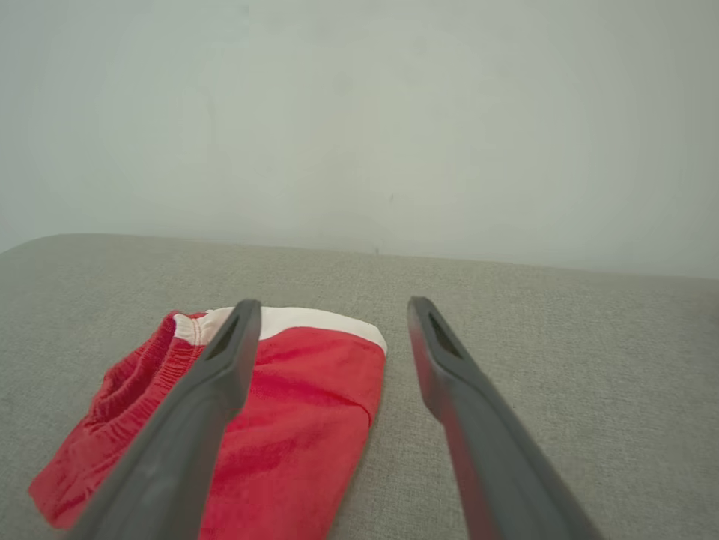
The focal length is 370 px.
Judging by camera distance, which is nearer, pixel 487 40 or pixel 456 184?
pixel 487 40

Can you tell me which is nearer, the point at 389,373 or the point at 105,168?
the point at 389,373

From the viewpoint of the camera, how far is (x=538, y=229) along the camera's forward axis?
1.696 ft

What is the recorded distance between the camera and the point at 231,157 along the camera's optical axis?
57.4 centimetres

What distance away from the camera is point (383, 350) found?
24.7 centimetres

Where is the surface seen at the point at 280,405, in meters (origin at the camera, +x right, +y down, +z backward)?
(-0.046, 0.078, -0.205)

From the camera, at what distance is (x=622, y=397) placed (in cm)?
22.9

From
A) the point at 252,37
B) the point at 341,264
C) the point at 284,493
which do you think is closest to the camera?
the point at 284,493

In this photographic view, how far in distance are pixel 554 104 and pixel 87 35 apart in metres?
0.654

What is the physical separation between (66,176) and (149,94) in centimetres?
28.5

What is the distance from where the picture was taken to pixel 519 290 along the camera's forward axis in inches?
13.24

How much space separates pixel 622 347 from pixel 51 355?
0.460 metres

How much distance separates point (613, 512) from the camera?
0.173 m

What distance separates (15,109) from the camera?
632 mm

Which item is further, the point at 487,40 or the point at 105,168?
the point at 105,168

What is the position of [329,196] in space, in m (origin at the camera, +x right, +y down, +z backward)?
(-0.046, -0.113, -0.567)

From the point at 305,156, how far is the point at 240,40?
0.164 metres

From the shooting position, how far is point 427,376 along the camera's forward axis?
8.9cm

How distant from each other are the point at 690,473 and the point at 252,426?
240mm

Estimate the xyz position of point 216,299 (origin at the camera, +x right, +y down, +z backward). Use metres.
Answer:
(-0.137, 0.028, -0.344)

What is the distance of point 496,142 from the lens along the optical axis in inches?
18.70

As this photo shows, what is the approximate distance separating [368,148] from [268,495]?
45.3cm

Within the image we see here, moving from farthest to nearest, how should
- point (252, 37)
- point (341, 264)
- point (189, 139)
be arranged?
point (189, 139)
point (252, 37)
point (341, 264)
